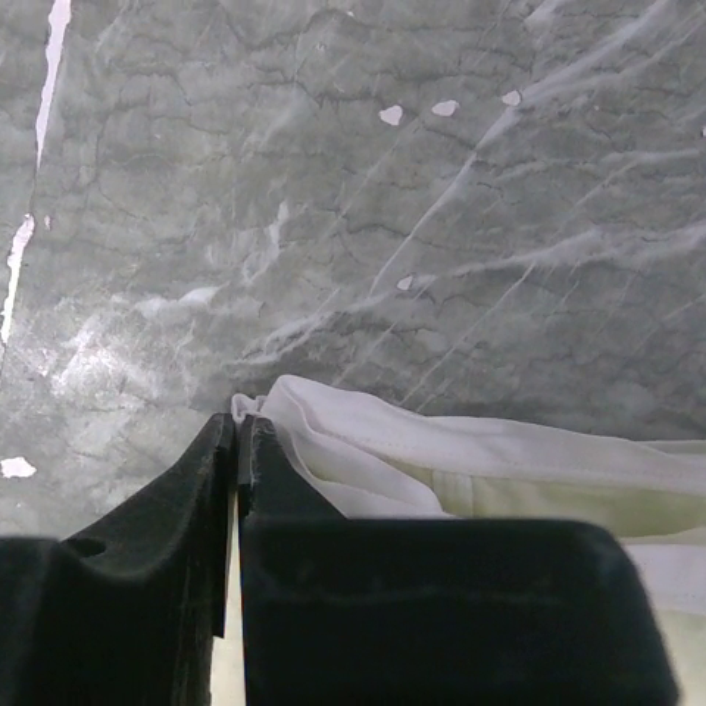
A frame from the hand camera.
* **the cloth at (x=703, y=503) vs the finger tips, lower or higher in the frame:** lower
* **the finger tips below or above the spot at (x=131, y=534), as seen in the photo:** above
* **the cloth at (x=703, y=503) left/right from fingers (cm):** right 11
